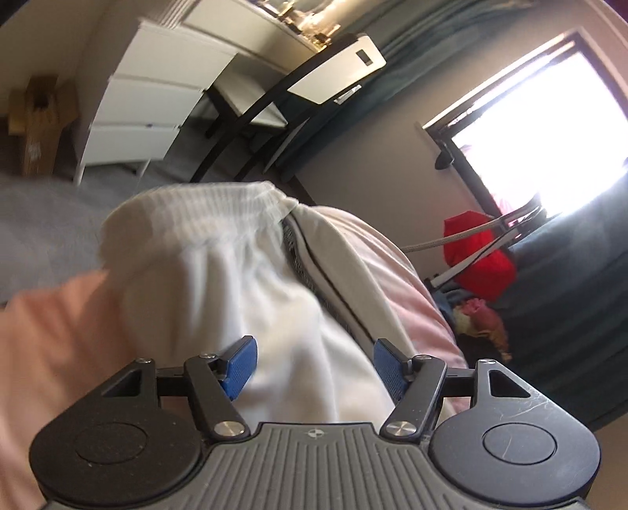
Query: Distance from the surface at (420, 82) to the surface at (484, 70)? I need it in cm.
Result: 42.0 cm
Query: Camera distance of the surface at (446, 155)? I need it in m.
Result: About 1.449 m from the camera.
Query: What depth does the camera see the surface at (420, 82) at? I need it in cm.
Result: Depth: 141.6 cm.
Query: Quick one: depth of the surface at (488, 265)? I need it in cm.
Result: I'd say 114.6 cm.
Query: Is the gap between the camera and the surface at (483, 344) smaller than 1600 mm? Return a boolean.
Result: true
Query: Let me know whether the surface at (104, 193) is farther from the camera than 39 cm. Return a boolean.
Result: true
